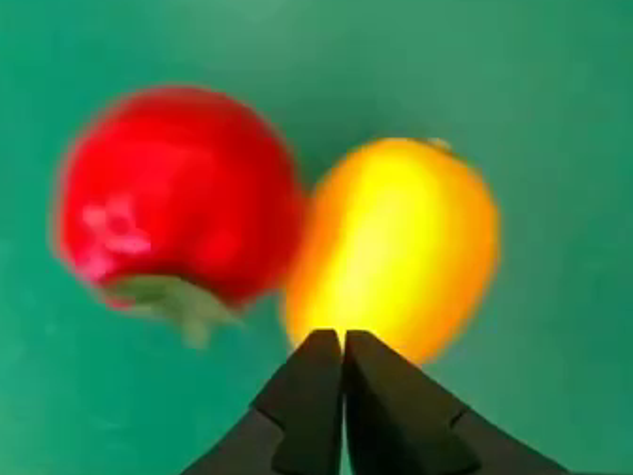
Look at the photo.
**If a card slides sideways across the lens and the orange-yellow fruit near (x=396, y=251) is still visible after the red green-topped fruit near (x=178, y=196) is hidden, which side did the card come from, right or left?
Options: left | right**
left

**After turning the printed photo 180 degrees, which side of the red green-topped fruit near (x=178, y=196) is the orange-yellow fruit near (x=396, y=251) on, left or right?
Options: right | left**
left

